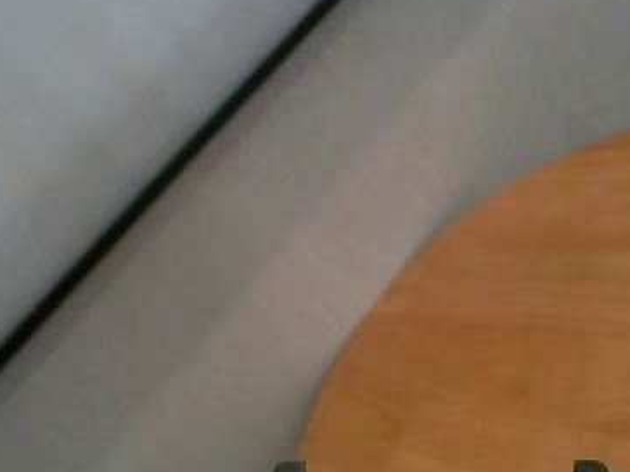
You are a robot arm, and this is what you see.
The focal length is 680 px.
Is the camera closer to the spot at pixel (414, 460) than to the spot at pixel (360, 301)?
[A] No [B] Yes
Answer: [B]
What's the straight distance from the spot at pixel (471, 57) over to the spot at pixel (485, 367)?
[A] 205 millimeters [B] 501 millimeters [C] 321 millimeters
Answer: [C]
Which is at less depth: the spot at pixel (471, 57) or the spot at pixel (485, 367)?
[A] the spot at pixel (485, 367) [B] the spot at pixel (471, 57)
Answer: [A]
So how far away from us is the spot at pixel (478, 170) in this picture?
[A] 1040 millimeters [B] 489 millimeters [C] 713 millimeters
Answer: [C]
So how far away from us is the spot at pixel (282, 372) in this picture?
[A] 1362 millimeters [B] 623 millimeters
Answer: [B]
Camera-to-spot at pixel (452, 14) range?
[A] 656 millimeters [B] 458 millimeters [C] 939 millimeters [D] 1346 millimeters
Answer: [A]
